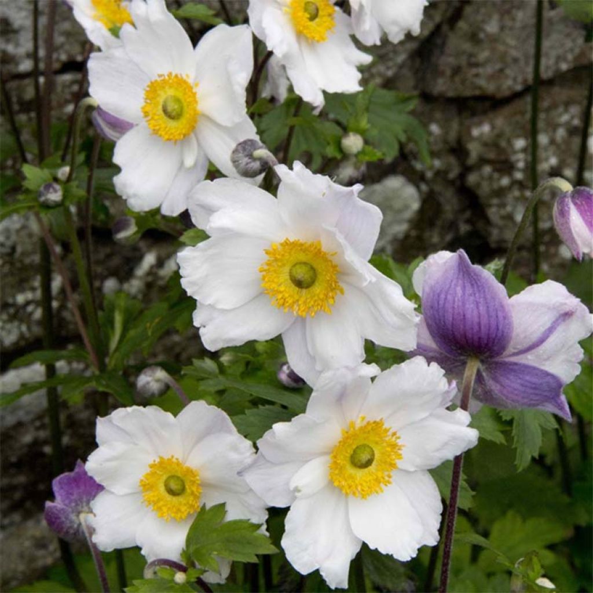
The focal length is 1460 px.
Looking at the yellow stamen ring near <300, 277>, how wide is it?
23 mm.
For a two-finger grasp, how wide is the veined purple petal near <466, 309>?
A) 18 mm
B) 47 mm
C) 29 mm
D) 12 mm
C
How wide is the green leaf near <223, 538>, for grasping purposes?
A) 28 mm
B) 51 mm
A
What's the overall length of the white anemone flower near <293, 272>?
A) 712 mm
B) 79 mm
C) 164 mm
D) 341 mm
B
